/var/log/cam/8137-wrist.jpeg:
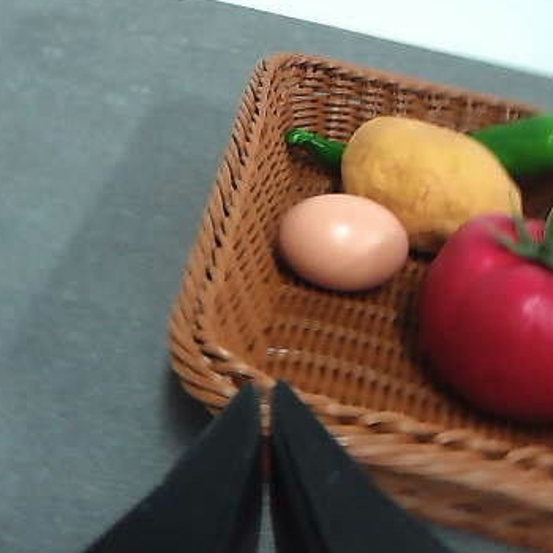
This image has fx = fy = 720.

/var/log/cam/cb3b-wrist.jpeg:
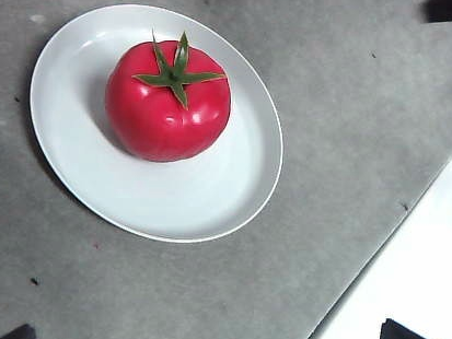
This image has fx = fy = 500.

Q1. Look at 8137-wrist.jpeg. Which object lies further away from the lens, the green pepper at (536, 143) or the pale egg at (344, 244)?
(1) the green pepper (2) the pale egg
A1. 1

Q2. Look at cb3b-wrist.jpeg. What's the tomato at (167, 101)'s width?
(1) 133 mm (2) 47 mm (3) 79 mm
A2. 3

